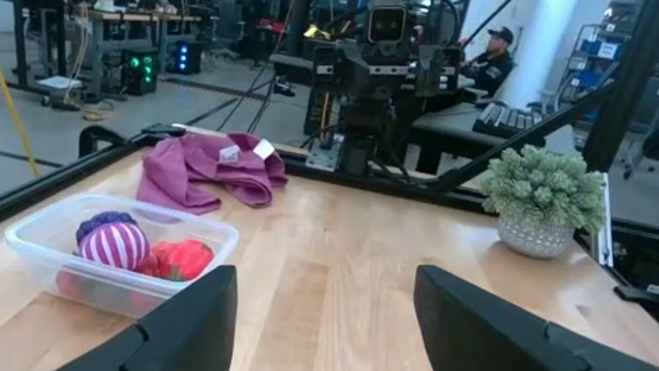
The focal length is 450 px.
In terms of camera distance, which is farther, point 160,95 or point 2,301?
point 160,95

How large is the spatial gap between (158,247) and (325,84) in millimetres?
305

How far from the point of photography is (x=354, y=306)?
43.6 cm

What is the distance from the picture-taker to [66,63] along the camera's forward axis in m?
4.15

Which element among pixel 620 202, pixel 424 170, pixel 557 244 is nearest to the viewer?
pixel 557 244

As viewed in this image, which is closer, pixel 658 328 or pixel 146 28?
pixel 658 328

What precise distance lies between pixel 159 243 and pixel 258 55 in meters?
5.10

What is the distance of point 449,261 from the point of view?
56.8cm

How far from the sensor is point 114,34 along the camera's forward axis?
170.70 inches

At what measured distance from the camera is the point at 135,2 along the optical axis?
438.0 centimetres

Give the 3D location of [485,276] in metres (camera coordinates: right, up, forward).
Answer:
(0.185, -0.110, 0.550)

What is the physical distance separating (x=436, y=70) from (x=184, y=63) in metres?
4.98

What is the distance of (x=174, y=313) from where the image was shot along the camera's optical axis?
74mm

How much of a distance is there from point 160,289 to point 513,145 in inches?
24.56

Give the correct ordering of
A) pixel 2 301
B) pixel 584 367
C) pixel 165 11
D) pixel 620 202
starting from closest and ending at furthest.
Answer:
pixel 584 367
pixel 2 301
pixel 620 202
pixel 165 11

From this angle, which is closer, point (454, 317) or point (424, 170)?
point (454, 317)

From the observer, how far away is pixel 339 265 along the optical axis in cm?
50.6

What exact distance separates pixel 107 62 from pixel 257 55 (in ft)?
5.36

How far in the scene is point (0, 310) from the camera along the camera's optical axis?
0.33 m

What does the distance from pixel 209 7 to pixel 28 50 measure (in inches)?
75.15

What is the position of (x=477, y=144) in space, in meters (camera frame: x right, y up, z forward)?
(0.335, 0.092, 1.073)

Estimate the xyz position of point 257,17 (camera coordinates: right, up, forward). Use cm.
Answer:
(-82.5, 188.1, 511.2)

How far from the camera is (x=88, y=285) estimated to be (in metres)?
0.33
